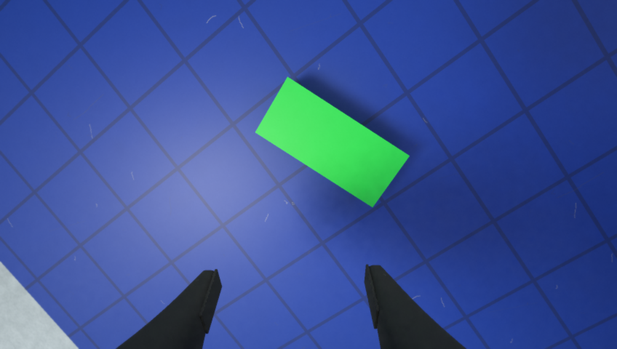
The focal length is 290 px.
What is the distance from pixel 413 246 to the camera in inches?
8.20

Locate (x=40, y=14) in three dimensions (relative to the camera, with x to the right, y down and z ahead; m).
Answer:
(-0.187, -0.112, 0.201)

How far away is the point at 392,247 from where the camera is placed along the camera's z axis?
0.688 feet

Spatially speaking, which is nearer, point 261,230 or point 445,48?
point 445,48

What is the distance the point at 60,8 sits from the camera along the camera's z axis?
0.653 ft

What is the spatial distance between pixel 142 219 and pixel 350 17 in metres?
0.208

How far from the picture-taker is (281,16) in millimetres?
188

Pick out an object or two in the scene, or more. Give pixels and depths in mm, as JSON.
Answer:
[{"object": "block", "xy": [331, 142], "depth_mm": 176}]

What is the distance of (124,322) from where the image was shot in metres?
0.241

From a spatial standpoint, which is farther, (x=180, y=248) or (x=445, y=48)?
(x=180, y=248)

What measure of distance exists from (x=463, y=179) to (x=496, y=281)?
0.080 m

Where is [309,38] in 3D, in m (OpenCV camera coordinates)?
(0.001, -0.089, 0.189)

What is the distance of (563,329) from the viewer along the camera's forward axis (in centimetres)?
21.0

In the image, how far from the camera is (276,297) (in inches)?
8.85

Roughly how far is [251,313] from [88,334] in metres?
0.146

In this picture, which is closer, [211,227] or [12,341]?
[211,227]

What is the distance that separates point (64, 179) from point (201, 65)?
0.141 m

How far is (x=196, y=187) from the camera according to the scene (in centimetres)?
21.4
